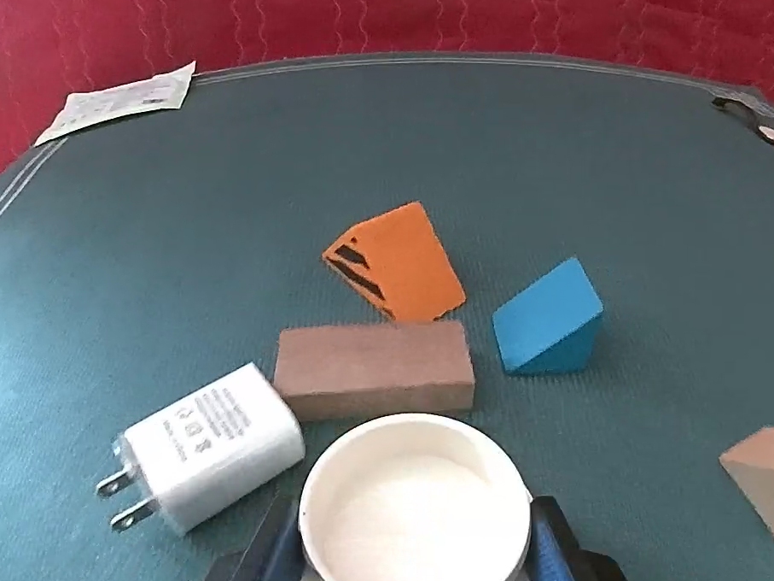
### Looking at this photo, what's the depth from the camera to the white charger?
12.6 centimetres

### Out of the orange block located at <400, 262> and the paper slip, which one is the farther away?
The paper slip

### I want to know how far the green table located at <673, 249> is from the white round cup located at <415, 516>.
18.9 centimetres

